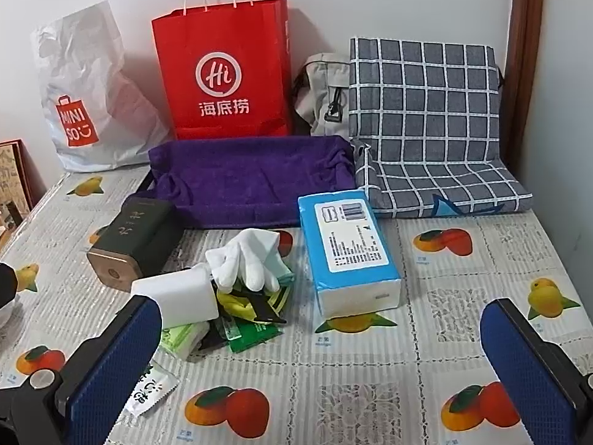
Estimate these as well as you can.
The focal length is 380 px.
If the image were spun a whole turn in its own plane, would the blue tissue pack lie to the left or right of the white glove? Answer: right
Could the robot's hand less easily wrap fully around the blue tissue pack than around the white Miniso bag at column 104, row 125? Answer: no
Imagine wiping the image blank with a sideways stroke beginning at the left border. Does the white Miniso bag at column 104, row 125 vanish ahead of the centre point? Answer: yes
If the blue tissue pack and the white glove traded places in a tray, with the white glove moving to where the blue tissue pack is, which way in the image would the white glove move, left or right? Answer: right
